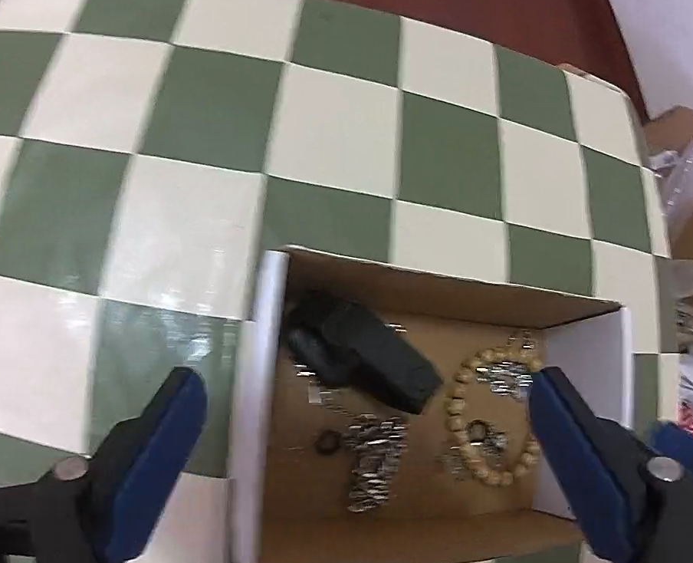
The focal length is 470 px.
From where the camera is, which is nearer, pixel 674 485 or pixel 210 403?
pixel 674 485

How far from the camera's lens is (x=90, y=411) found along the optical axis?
0.202 metres

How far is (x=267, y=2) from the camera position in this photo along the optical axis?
0.276 m

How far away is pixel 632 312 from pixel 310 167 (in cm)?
25.4

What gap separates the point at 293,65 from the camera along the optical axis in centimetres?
27.1

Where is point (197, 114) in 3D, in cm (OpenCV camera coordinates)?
(-8.6, -9.4, 24.8)

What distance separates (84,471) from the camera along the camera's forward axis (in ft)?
0.229

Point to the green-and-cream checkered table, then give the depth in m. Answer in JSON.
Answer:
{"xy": [177, 151], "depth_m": 0.240}

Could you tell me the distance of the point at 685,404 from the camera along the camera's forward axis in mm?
607

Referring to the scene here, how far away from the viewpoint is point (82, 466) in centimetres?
7.1

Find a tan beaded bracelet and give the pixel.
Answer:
(453,409)

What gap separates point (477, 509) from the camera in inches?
9.55

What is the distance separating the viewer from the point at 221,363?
225 mm

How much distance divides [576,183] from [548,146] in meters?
0.034

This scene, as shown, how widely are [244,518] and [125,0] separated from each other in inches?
12.16

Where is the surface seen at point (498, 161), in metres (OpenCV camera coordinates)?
(0.102, -0.080, 0.296)

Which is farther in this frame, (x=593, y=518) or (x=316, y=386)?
(x=316, y=386)

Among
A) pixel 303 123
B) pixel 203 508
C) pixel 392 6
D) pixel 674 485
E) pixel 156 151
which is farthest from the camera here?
pixel 392 6

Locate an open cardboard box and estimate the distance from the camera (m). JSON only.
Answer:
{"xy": [438, 542], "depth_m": 0.188}

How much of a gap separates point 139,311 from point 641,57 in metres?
1.253

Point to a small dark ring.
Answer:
(328, 442)
